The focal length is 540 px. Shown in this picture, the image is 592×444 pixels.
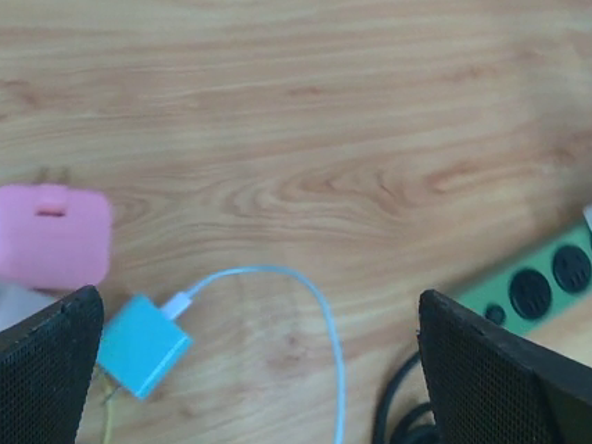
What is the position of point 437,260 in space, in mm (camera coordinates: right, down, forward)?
(101, 28, 394)

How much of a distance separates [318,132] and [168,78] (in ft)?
0.352

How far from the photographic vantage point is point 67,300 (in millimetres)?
127

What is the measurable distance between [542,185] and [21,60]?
39.1cm

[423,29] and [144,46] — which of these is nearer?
[144,46]

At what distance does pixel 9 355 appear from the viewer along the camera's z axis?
0.304 feet

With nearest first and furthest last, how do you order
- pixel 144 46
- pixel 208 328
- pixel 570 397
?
pixel 570 397, pixel 208 328, pixel 144 46

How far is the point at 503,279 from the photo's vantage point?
1.234 ft

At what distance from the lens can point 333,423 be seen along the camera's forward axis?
33.9 cm

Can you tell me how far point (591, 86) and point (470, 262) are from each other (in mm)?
218

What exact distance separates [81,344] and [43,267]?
0.170 meters

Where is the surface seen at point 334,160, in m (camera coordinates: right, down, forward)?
(0.026, -0.043, 0.380)

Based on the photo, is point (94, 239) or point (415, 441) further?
point (415, 441)

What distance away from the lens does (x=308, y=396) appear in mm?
337

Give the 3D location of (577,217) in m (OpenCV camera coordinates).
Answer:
(0.229, -0.004, 0.453)

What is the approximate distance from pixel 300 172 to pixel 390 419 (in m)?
0.173

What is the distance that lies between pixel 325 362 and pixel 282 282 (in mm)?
58

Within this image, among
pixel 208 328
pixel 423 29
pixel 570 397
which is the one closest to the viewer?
pixel 570 397

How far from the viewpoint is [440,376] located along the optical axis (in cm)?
13.0

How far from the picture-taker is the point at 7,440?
9.1 centimetres

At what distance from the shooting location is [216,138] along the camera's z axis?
0.351 m

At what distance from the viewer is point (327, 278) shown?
359mm

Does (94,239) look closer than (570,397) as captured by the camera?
No
